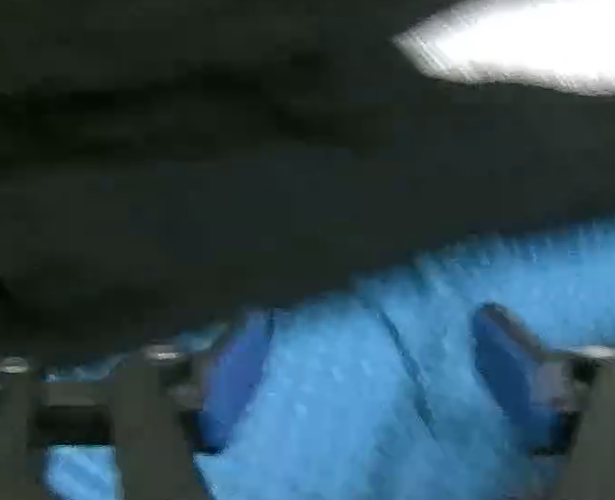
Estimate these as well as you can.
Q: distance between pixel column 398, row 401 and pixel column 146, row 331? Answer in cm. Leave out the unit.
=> 11.1
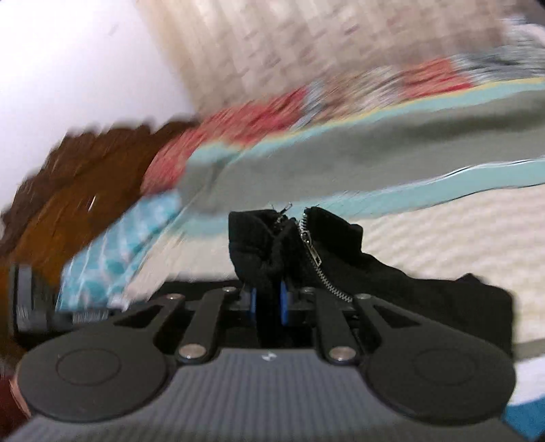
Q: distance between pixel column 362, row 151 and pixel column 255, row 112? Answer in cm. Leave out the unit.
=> 73.0
